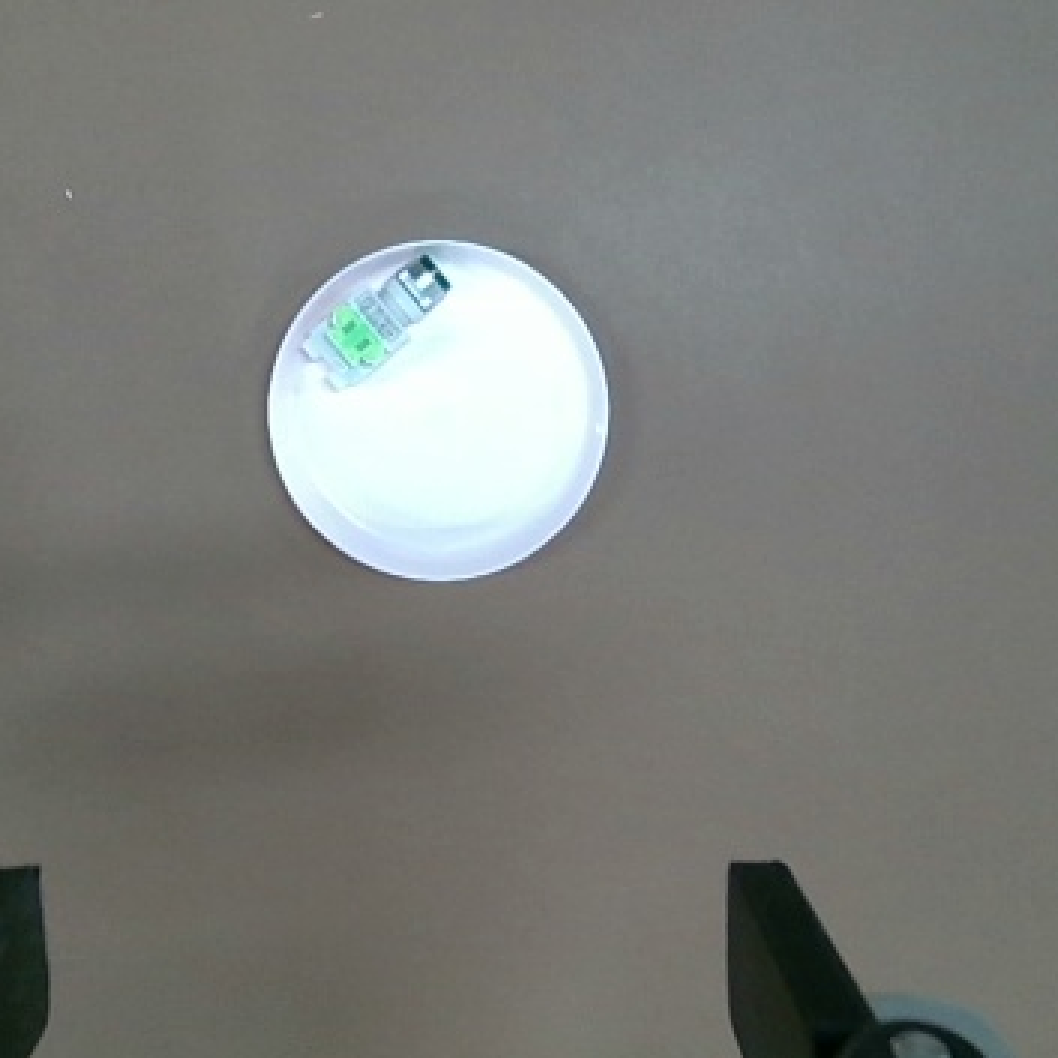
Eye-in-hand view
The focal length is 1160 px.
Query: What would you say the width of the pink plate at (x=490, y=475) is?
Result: 18.7 centimetres
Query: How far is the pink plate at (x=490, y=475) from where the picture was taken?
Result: 64.4 centimetres
